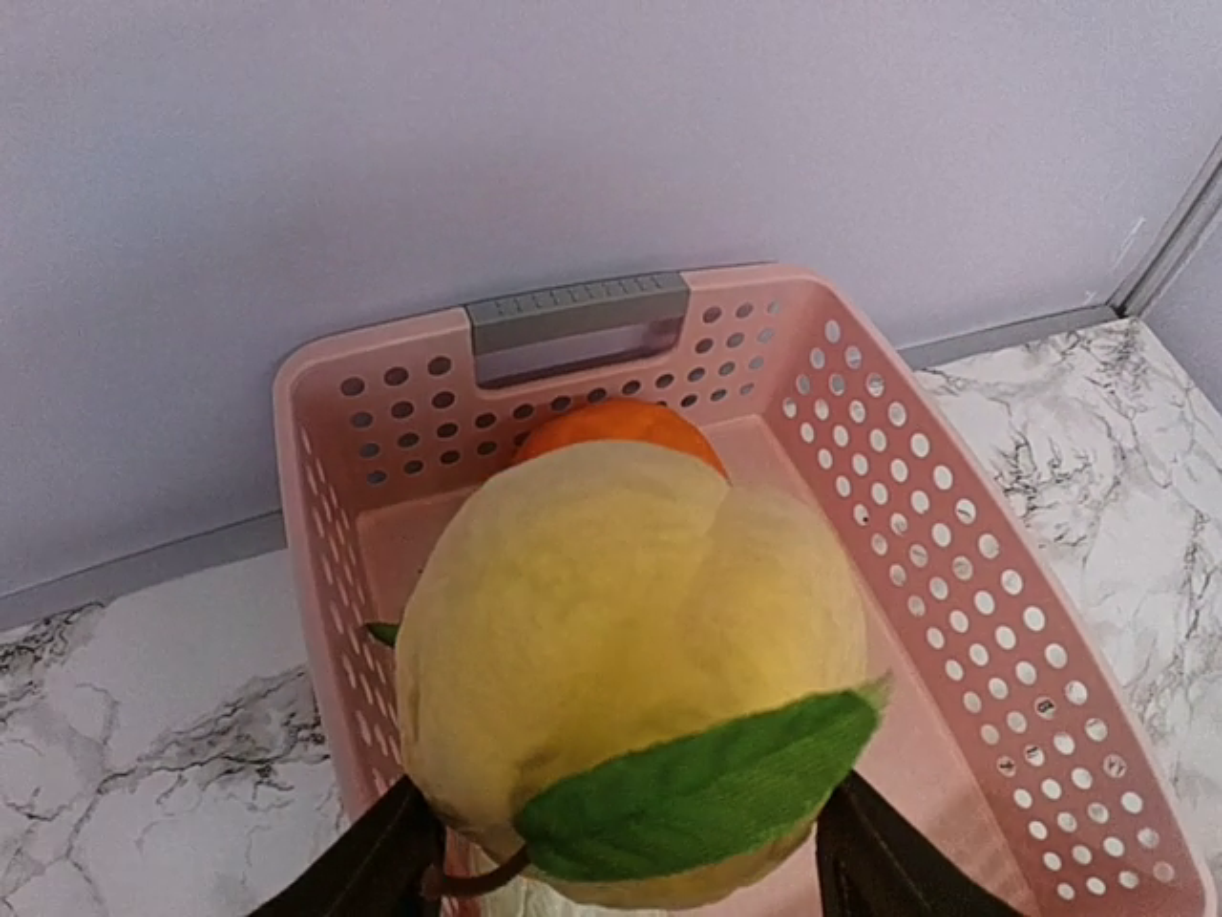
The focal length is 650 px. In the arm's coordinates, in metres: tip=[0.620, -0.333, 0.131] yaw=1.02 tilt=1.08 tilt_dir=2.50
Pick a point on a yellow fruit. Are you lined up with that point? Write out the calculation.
Yellow fruit: pixel (613, 602)
Where the gripper would land, going straight down: (628, 806)
Error right in the image ≈ -0.007 m
Error up in the image ≈ 0.018 m
Image right, in the arm's axes = (cos(yaw), sin(yaw)) = (cos(1.02), sin(1.02)) = (0.523, 0.852)
Image up, in the arm's axes = (-sin(yaw), cos(yaw)) = (-0.852, 0.523)
Move = error right × image right + error up × image up = -0.007 × (0.523, 0.852) + 0.018 × (-0.852, 0.523) = (-0.019, 0.003) m
Target = tip + move = (0.620, -0.333) + (-0.019, 0.003) = (0.601, -0.330) m
Distance to move = √((-0.019)² + 0.003²) = 0.019 m
Lined up (within 0.02 m)? 0.019 < 0.02, so yes
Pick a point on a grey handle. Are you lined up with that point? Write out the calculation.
Grey handle: pixel (506, 323)
Where the gripper would land, going straight down: (628, 806)
Error right in the image ≈ -0.033 m
Error up in the image ≈ 0.149 m
Image right, in the arm's axes = (cos(yaw), sin(yaw)) = (cos(1.02), sin(1.02)) = (0.523, 0.852)
Image up, in the arm's axes = (-sin(yaw), cos(yaw)) = (-0.852, 0.523)
Move = error right × image right + error up × image up = -0.033 × (0.523, 0.852) + 0.149 × (-0.852, 0.523) = (-0.144, 0.050) m
Target = tip + move = (0.620, -0.333) + (-0.144, 0.050) = (0.476, -0.283) m
Distance to move = √((-0.144)² + 0.050²) = 0.152 m
Lined up (within 0.02 m)? 0.152 ≥ 0.02, so no
